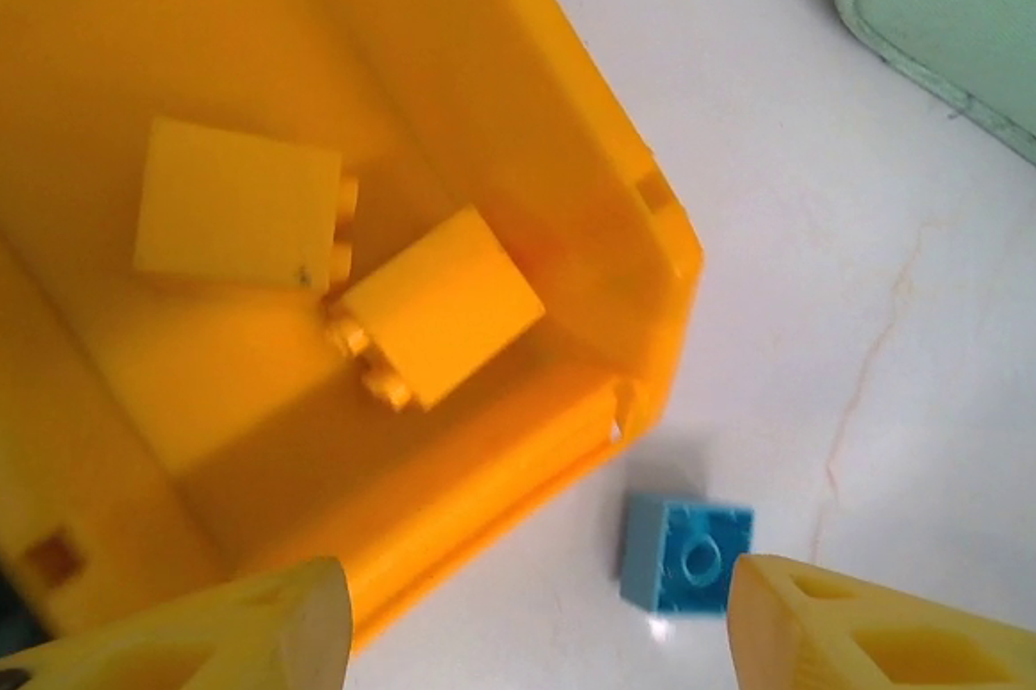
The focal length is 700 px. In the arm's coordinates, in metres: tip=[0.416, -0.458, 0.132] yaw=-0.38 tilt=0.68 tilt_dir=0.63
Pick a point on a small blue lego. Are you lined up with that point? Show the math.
Small blue lego: pixel (687, 553)
Spot straight below the gripper: (424, 527)
Offset right in the picture ≈ 0.082 m
Offset up in the picture ≈ -0.018 m
Picture right, in the arm's axes = (cos(yaw), sin(yaw)) = (cos(-0.38), sin(-0.38)) = (0.929, -0.371)
Picture up, in the arm's axes = (-sin(yaw), cos(yaw)) = (0.371, 0.929)
Move = offset right * picture right + offset up * picture up = 0.082 * (0.929, -0.371) + (-0.018) * (0.371, 0.929) = (0.070, -0.047) m
Target = tip + move = (0.416, -0.458) + (0.070, -0.047) = (0.486, -0.505) m
Length of the move = sqrt(0.070^2 + (-0.047)^2) = 0.084 m
Lined up (within 0.02 m)? 0.084 >= 0.02, so no
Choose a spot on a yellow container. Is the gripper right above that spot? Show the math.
Yellow container: pixel (489, 66)
Spot straight below the gripper: (424, 527)
Offset right in the picture ≈ 0.008 m
Offset up in the picture ≈ 0.096 m
Picture right, in the arm's axes = (cos(yaw), sin(yaw)) = (cos(-0.38), sin(-0.38)) = (0.929, -0.371)
Picture up, in the arm's axes = (-sin(yaw), cos(yaw)) = (0.371, 0.929)
Move = offset right * picture right + offset up * picture up = 0.008 * (0.929, -0.371) + 0.096 * (0.371, 0.929) = (0.043, 0.086) m
Target = tip + move = (0.416, -0.458) + (0.043, 0.086) = (0.459, -0.372) m
Length of the move = sqrt(0.043^2 + 0.086^2) = 0.096 m
Lined up (within 0.02 m)? 0.096 >= 0.02, so no
